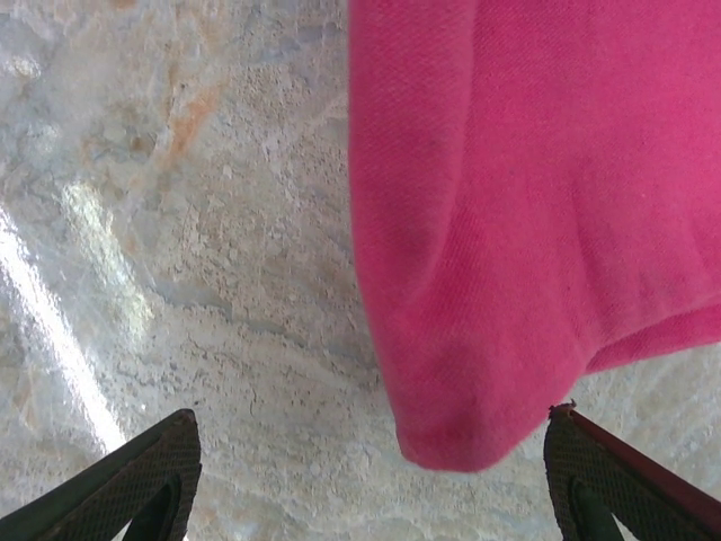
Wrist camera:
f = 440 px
Q: Depth reading at point (339, 239) in centimetres? A rough figure will do. Spell it out.
A: Fifteen centimetres
Q: Guess how far point (498, 491) is from the lens. (Unit: centimetres) A rough figure will do. Spell it out.
A: Seventeen centimetres
Q: Which has more distance from the camera: point (647, 404) or point (527, 133)?
A: Point (647, 404)
Q: Tell me how far it is between point (339, 239) and point (527, 133). (Unit: centimetres) A rough figure will do. Spell it out.
A: Eight centimetres
Q: Which is nearest the camera out of point (699, 175) and point (212, 345)?
A: Point (212, 345)
Q: Could you estimate how far point (19, 504) is from the camera in centimetres? A rough figure will do. Spell it out.
A: Thirteen centimetres
Q: How far is point (699, 175) to point (498, 491) in centimetres? A rough figure will do. Spell it out.
A: Fifteen centimetres
